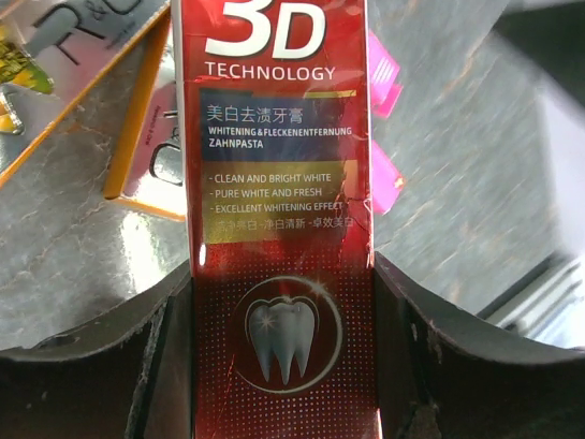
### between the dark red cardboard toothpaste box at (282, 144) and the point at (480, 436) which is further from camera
The dark red cardboard toothpaste box at (282, 144).

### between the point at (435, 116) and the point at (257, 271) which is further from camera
The point at (435, 116).

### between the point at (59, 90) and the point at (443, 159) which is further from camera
The point at (443, 159).

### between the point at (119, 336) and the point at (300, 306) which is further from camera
The point at (300, 306).

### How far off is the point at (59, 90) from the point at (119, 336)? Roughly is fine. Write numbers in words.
Seven inches.

